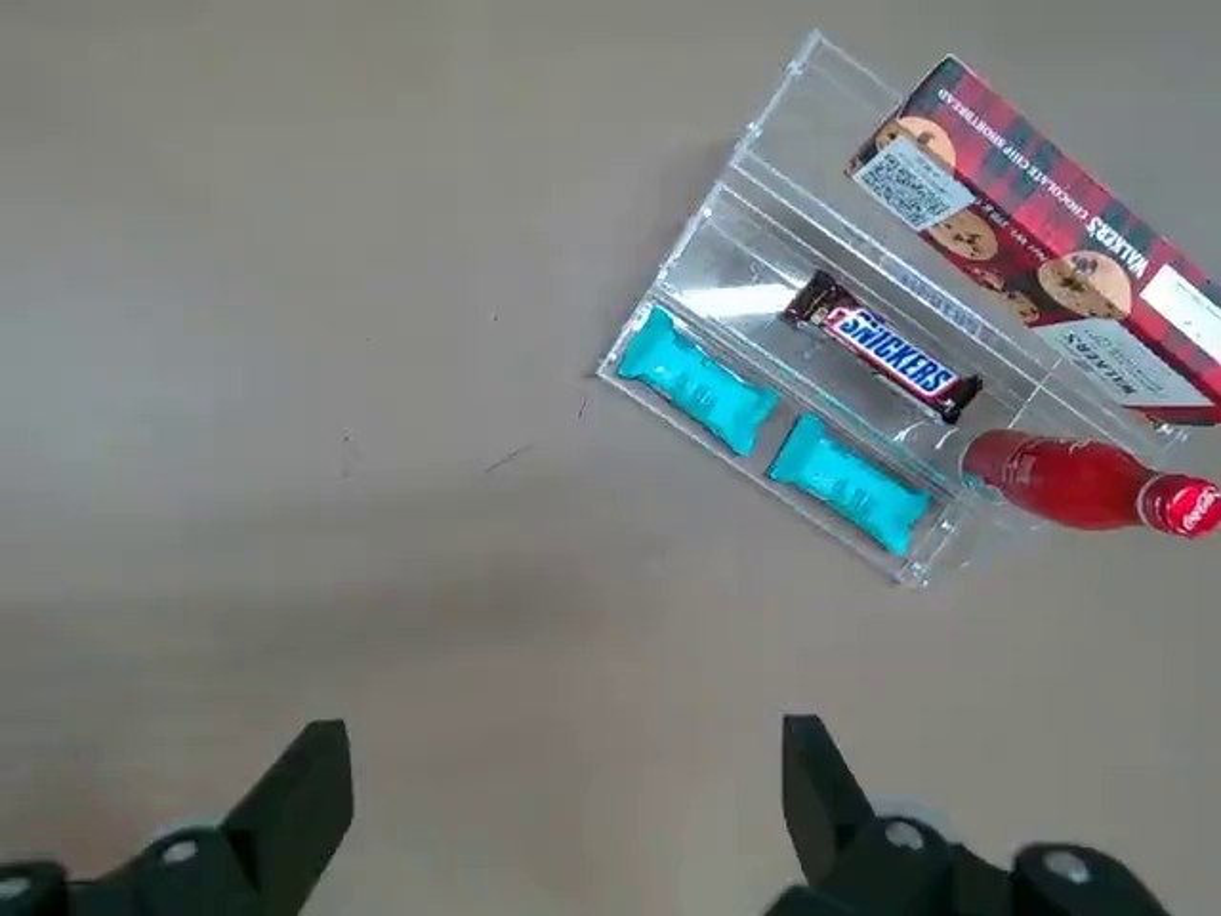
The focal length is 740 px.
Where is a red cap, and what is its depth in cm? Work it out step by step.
Pixel: (1179, 504)
Edges: (1176, 532), (1186, 478)
Span in the image = sqrt((1186 - 1176)^2 + (532 - 478)^2) = 55 px
True span ≈ 2.6 cm
Depth = focal length * true span / span in the image = 740 * 2.6 / 55 = 35.0 cm
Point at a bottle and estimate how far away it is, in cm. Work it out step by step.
Pixel: (1082, 485)
Edges: (1086, 529), (1098, 444)
Span in the image = sqrt((1098 - 1086)^2 + (529 - 444)^2) = 86 px
True span ≈ 4.7 cm
Depth = focal length * true span / span in the image = 740 * 4.7 / 86 = 40.4 cm
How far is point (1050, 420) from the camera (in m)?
0.51
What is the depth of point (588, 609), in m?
0.61
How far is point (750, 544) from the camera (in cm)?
60.2
